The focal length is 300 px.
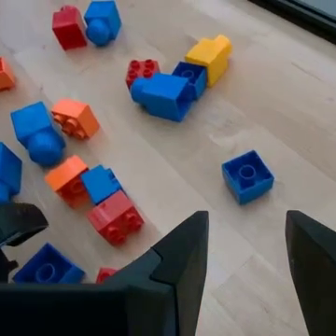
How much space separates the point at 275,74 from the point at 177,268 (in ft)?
1.032

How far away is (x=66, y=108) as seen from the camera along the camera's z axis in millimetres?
308

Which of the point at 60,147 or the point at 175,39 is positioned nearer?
the point at 60,147

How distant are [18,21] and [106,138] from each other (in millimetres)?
289

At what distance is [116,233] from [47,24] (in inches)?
14.36

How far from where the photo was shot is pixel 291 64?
1.094 ft

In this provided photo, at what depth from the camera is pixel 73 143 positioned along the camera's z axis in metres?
0.324

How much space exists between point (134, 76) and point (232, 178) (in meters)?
0.164

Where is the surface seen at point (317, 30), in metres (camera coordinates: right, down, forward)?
(0.185, -0.171, 0.349)

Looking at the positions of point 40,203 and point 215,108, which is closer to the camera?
point 40,203

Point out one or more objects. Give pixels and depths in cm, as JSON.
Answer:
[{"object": "lone blue cube", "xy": [246, 175], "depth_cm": 24.6}]

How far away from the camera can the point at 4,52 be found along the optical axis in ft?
1.440

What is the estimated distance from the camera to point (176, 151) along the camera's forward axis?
294 mm

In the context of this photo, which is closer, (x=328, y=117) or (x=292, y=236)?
(x=292, y=236)

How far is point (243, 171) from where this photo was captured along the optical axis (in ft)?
0.798

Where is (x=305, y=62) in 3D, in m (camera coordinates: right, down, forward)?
(0.160, -0.122, 0.330)

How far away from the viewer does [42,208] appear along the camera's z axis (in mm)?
287

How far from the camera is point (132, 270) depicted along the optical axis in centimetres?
6.6
